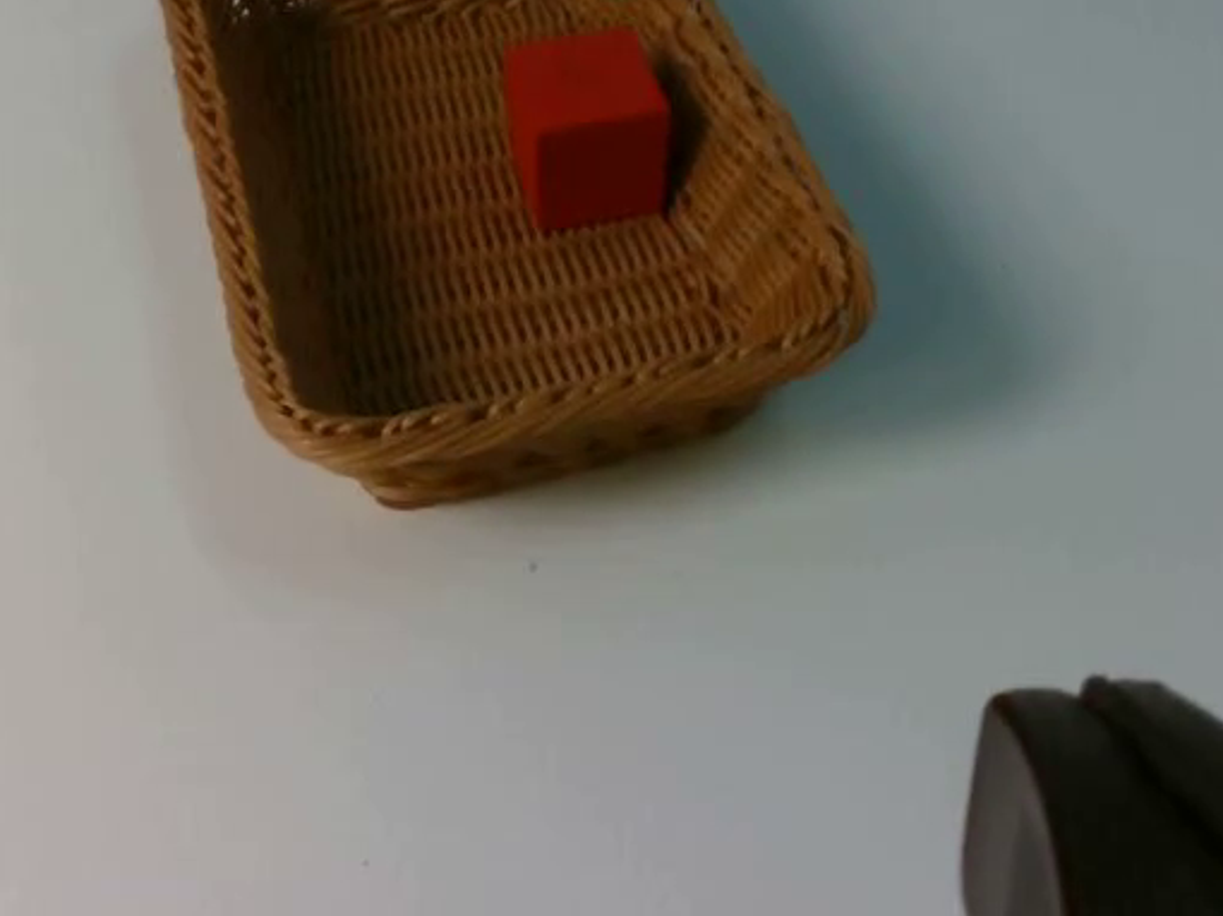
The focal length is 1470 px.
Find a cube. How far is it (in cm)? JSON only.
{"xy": [588, 128], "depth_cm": 52.8}
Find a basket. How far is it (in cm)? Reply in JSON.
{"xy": [547, 452], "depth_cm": 48.4}
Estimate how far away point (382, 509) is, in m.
0.491
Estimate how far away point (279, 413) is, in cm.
43.2
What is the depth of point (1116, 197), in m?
0.573
